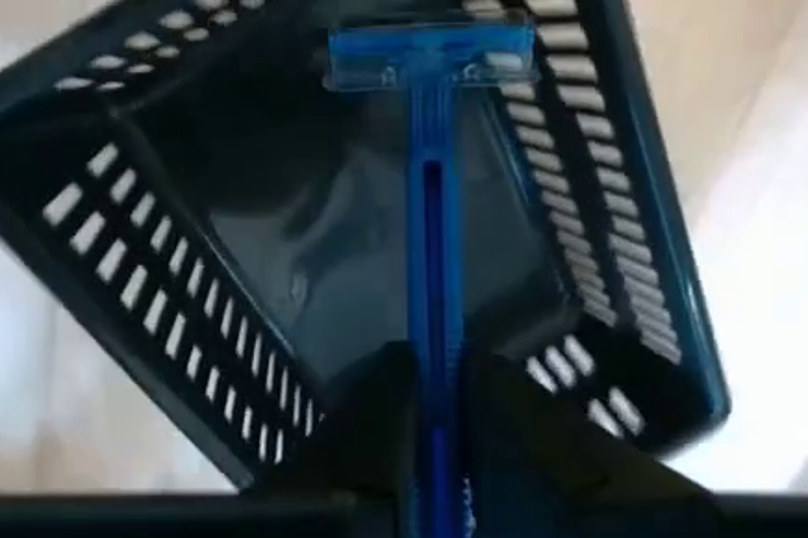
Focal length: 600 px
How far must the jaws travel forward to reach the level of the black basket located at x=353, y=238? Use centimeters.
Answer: About 6.5 centimeters along the axis.
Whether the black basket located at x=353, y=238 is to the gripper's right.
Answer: No
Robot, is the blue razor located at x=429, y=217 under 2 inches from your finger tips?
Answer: Yes
